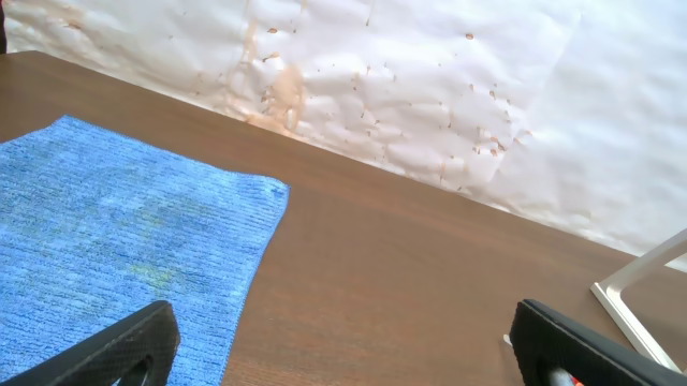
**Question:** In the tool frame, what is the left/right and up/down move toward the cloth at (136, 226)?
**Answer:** Left: 8 in / down: 4 in.

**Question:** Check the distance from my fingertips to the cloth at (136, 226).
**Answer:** About 11 in.

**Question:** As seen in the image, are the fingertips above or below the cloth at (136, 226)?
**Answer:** Below.

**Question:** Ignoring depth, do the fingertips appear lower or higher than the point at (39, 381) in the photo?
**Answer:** Higher.

